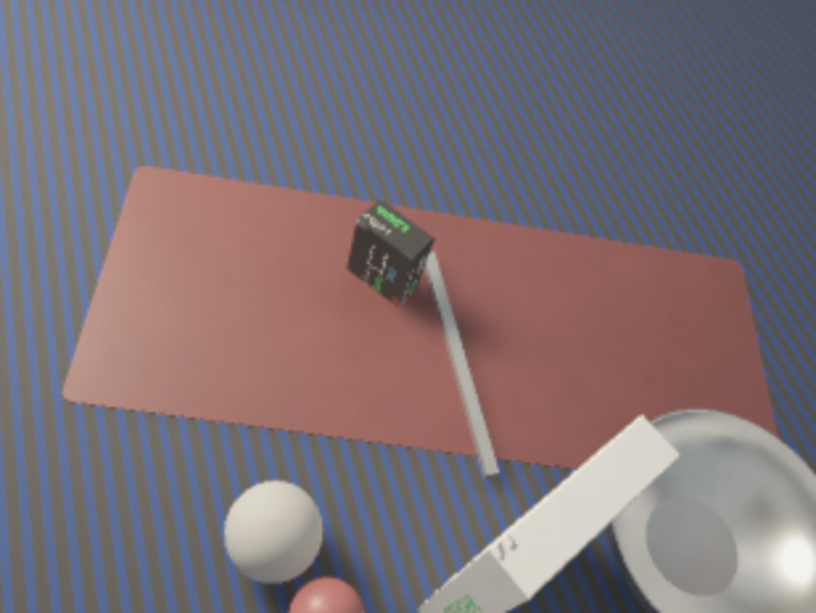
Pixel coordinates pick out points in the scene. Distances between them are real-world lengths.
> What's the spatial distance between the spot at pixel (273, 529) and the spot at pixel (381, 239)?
20.6 centimetres
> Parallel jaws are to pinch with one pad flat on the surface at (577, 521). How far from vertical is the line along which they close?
0 deg
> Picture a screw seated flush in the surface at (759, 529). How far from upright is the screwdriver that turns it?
32 deg
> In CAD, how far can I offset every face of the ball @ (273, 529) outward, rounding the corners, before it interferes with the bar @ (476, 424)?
11.8 centimetres
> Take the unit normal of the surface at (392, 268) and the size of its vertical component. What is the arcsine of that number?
0 deg
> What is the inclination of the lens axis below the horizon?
58 deg
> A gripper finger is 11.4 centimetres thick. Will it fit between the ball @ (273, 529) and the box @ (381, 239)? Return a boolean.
true
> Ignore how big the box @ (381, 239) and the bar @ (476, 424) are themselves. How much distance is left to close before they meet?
0.9 centimetres
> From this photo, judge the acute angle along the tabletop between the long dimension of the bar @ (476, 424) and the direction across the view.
77 deg
